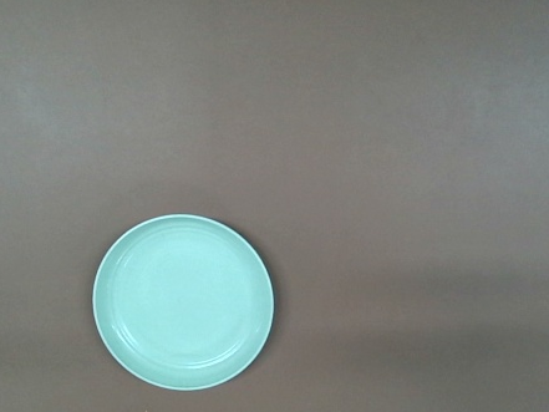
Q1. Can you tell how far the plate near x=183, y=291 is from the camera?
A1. 21.5 in

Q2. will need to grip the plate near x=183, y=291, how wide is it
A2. 7.8 in

